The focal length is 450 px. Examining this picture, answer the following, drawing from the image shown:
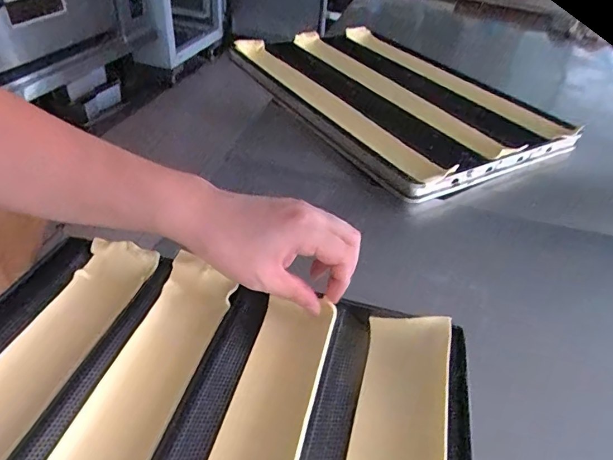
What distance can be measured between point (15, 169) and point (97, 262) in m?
0.12

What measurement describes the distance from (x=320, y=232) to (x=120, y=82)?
90.48 inches

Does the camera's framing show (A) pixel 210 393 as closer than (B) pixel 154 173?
No

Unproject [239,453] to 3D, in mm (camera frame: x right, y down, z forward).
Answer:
(-66, 221, 442)

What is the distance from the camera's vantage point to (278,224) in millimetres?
360

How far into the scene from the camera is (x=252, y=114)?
3.122 feet

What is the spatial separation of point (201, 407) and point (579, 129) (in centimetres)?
72.2

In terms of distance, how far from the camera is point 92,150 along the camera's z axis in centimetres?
36.7

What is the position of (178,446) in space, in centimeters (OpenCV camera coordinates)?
(-12.0, 20.3, 42.1)

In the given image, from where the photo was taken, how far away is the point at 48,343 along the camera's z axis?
17.57 inches

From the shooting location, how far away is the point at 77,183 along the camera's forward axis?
1.181 feet

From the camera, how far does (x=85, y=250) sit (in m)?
0.45

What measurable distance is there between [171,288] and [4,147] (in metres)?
0.18

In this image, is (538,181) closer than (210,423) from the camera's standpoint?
No

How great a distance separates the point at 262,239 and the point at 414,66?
2.346 feet

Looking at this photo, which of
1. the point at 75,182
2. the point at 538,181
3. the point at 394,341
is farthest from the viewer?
the point at 538,181

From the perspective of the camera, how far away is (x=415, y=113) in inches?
31.19

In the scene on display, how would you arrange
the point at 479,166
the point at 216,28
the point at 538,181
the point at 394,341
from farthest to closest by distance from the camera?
1. the point at 216,28
2. the point at 538,181
3. the point at 479,166
4. the point at 394,341

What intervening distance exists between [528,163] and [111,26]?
213.8 centimetres

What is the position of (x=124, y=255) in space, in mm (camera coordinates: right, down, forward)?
(-179, 25, 442)

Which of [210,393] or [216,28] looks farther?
[216,28]

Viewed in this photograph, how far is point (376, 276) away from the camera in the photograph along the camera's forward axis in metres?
0.79

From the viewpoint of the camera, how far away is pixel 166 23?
2.37m
